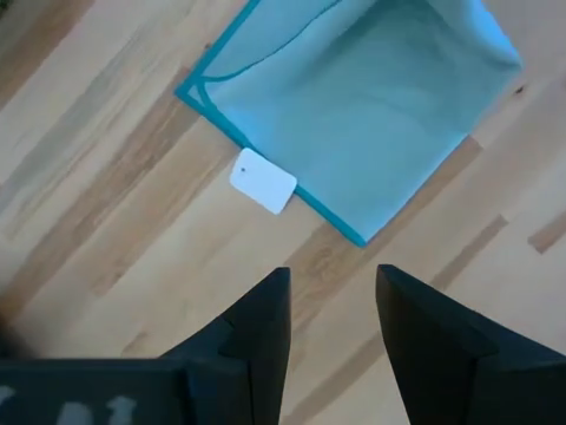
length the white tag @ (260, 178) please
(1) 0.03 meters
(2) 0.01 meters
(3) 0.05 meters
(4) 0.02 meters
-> 3
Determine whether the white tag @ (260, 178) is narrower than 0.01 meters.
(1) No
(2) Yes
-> 1
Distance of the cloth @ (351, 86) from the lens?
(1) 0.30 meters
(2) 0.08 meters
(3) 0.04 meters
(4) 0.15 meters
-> 1
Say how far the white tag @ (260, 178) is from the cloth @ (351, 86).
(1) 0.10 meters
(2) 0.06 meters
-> 1
